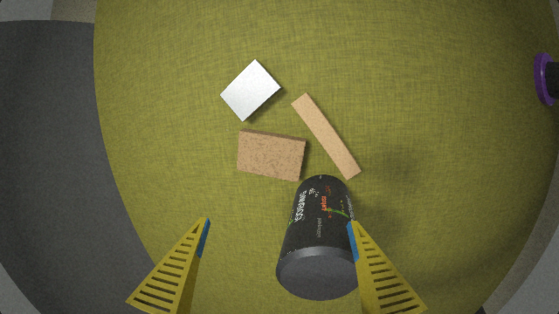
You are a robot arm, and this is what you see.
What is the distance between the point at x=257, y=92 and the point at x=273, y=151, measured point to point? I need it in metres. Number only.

0.064

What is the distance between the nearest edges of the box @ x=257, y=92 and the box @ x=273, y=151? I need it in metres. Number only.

0.009

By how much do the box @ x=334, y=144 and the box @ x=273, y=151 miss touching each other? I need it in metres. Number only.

0.012

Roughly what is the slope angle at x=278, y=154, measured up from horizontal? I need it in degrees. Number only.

0

